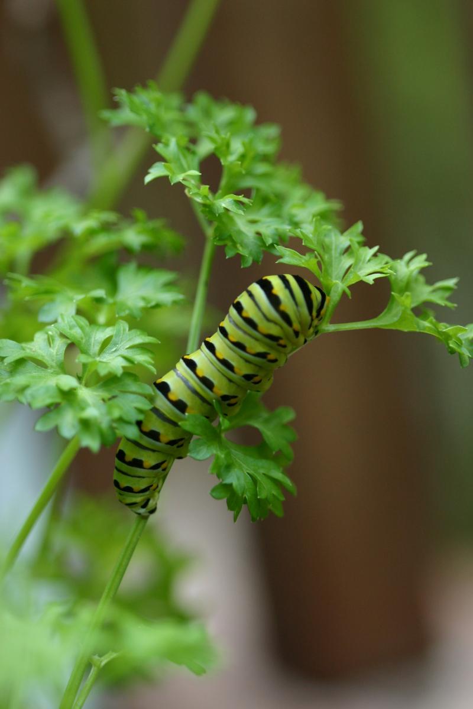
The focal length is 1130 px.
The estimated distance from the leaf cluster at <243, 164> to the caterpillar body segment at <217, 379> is 0.038 meters.
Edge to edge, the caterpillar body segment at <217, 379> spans 0.010 meters.
